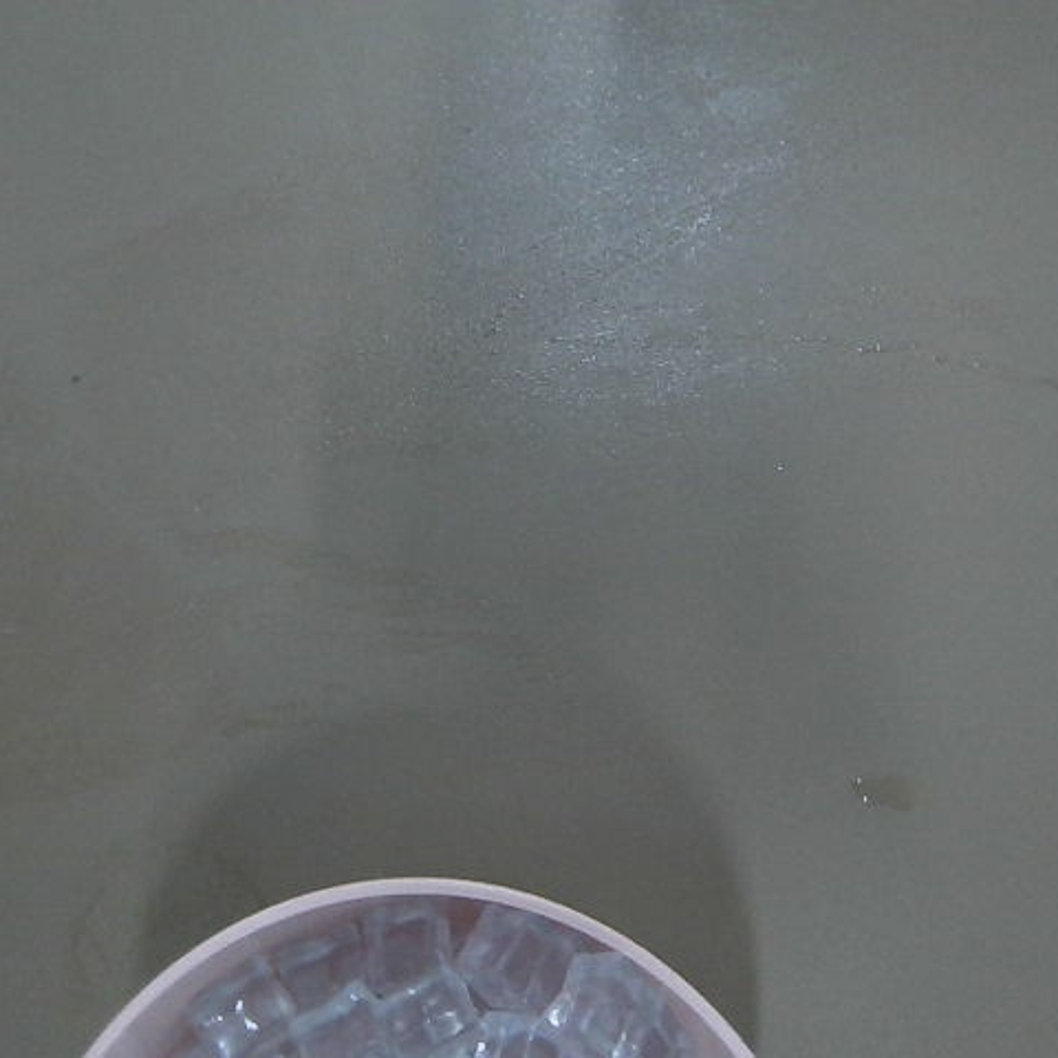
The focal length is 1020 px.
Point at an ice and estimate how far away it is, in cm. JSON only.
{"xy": [514, 957], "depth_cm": 28.0}
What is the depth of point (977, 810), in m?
0.339
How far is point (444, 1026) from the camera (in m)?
0.280
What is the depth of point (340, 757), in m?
0.351
